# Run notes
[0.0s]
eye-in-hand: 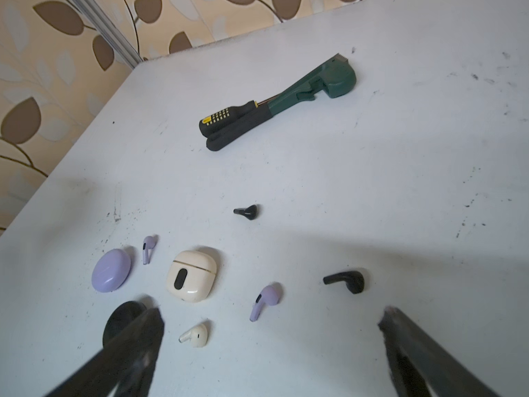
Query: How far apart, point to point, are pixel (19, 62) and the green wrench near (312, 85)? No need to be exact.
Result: 69 cm.
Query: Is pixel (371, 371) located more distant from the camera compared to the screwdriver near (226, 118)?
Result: No.
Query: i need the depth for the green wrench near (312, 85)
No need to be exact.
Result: 31 cm.
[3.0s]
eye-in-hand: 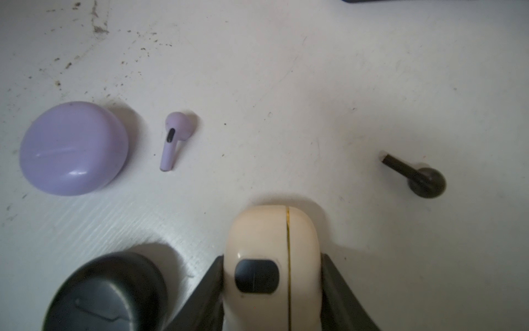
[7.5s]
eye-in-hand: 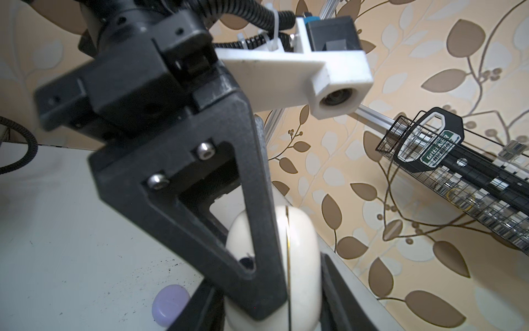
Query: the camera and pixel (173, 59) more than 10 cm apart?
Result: No.
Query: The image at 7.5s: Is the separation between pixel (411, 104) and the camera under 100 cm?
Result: Yes.
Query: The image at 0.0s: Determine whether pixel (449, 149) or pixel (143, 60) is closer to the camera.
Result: Pixel (449, 149).
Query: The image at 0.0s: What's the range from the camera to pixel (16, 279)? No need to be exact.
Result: 40 cm.
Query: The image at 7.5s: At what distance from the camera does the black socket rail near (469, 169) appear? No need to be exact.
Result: 35 cm.
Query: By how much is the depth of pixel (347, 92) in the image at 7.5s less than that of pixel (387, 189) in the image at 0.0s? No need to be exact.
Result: 11 cm.
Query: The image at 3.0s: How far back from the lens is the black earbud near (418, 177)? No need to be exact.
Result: 10 cm.
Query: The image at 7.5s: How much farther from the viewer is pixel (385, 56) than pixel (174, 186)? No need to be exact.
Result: 53 cm.
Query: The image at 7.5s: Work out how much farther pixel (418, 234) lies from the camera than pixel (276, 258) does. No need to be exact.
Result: 44 cm.
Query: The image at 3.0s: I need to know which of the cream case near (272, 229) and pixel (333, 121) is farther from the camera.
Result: Pixel (333, 121).
